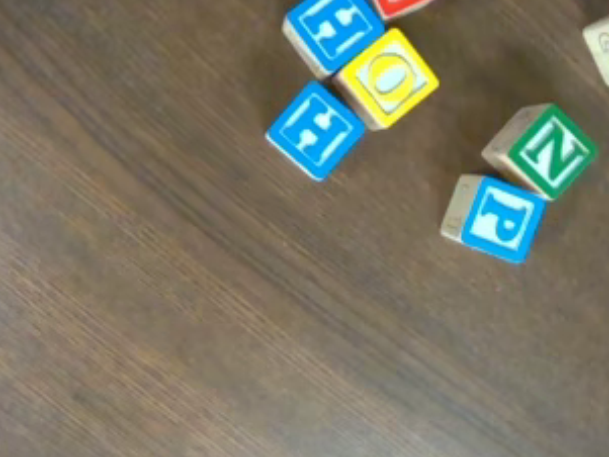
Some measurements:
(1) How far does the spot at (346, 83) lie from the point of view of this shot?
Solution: around 27 cm
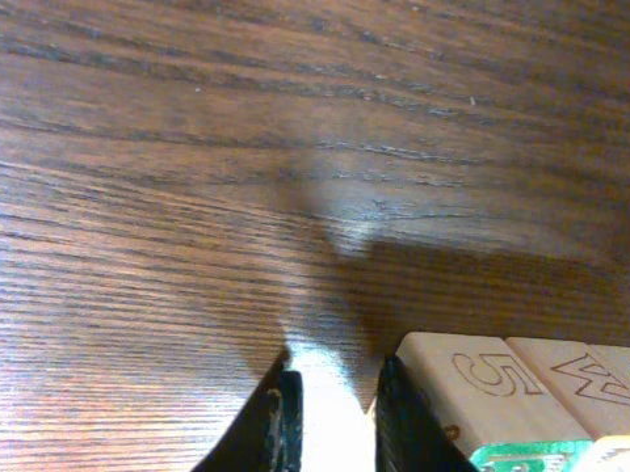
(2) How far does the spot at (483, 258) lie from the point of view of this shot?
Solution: around 10 cm
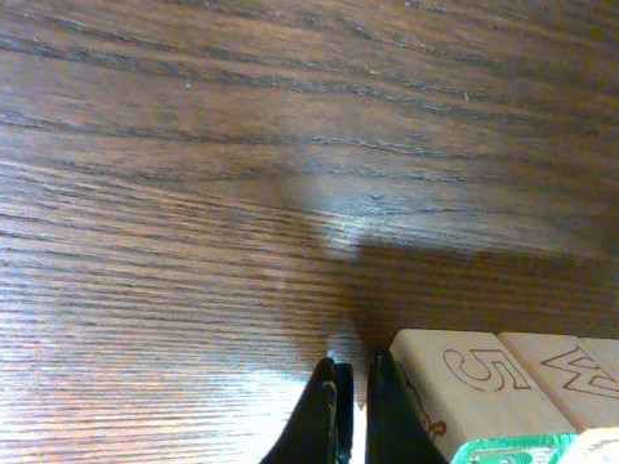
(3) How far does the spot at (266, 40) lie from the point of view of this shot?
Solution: around 6 cm
